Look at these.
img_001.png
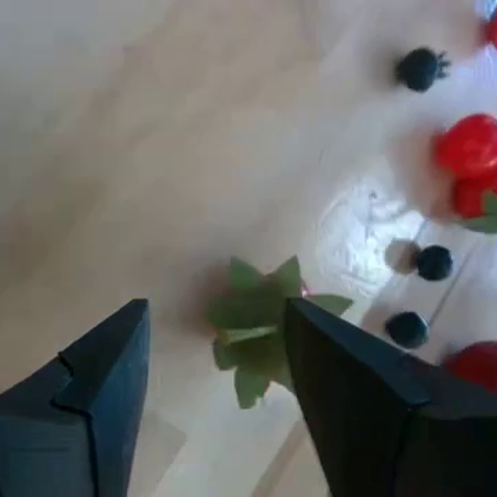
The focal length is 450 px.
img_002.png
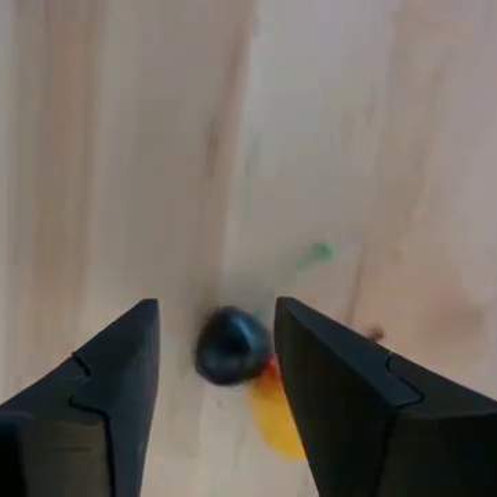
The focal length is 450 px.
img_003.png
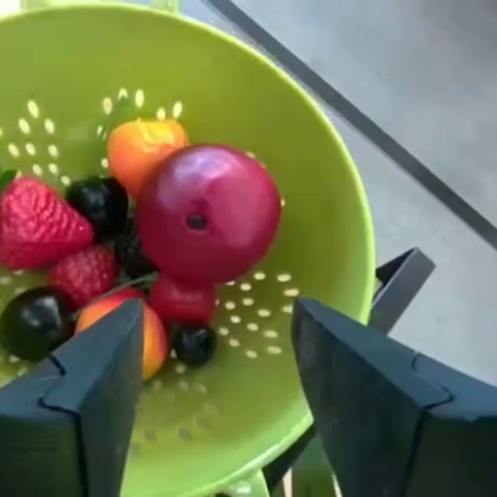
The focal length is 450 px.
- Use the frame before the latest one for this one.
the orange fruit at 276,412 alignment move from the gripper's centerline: right by 2.1 cm, then down by 5.0 cm
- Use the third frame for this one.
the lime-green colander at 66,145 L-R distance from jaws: left by 5.5 cm
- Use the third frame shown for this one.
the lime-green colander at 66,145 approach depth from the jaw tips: 7.9 cm
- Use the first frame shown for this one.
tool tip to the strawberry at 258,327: 1.6 cm
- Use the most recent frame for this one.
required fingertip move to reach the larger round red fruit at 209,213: left by 0.3 cm, then up by 1.9 cm, then forward by 3.3 cm
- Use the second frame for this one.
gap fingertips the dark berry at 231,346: 3.4 cm
